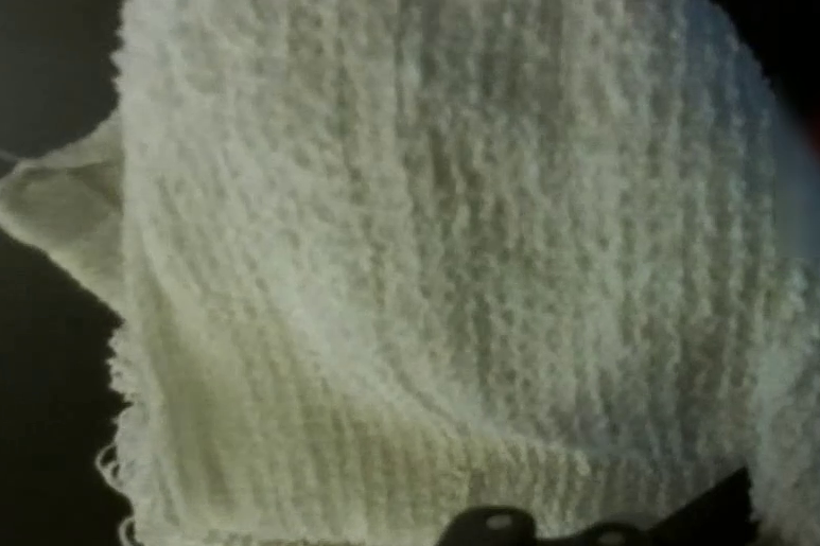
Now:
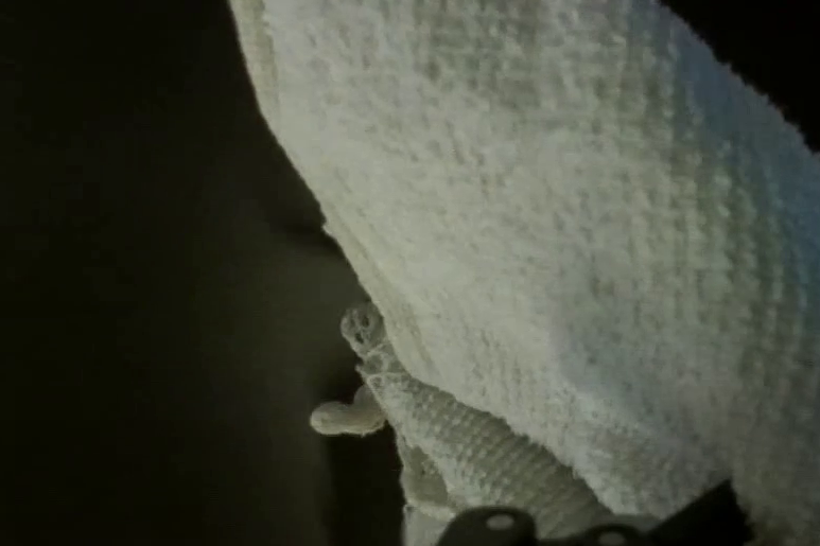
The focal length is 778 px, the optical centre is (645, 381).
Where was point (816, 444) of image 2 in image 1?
moved
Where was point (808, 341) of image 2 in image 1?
moved
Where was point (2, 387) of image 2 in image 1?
out of view
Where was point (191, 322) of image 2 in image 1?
out of view
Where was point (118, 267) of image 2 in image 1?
out of view
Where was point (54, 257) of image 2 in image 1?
out of view
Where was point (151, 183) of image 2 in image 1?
out of view
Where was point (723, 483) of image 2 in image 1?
moved
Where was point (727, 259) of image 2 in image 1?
moved
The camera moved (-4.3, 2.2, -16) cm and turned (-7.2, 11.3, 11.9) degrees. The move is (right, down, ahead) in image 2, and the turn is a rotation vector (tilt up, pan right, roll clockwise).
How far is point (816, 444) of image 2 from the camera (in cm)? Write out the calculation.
Same point in image 1: it moved, so can't triangulate
Estimated depth ≈ 12.7 cm
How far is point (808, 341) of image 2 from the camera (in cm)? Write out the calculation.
Same point in image 1: it moved, so can't triangulate
Estimated depth ≈ 12.4 cm
